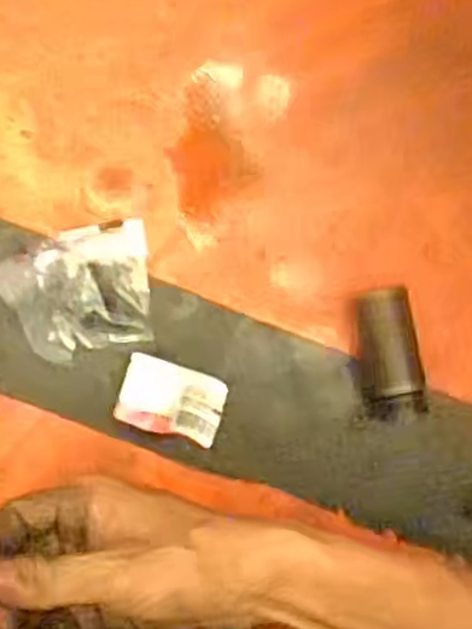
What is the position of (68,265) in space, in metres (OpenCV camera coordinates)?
(-0.099, -0.029, 0.500)

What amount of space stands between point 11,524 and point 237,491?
0.19 meters

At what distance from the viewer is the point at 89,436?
51.6 cm

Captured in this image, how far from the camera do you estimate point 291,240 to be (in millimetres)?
528

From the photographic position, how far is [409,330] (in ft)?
1.66

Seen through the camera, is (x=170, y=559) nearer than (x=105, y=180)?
Yes

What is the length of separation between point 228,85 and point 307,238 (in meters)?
0.10

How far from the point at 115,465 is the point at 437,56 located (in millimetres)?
312

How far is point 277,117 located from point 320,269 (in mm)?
95

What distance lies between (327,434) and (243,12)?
0.26 meters

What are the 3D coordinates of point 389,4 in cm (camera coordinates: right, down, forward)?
(8.9, -18.1, 53.1)

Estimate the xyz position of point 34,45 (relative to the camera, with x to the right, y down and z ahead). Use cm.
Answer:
(-11.9, -15.6, 51.0)

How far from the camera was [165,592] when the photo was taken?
1.132 feet

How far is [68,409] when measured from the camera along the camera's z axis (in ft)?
1.69

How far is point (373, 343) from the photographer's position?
0.51m

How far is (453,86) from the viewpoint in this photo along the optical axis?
0.54m

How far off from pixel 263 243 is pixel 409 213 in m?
0.09

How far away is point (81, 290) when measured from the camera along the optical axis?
495 mm

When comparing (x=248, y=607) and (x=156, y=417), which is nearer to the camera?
(x=248, y=607)

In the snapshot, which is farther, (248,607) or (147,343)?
(147,343)

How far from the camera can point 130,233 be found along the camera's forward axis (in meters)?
0.51
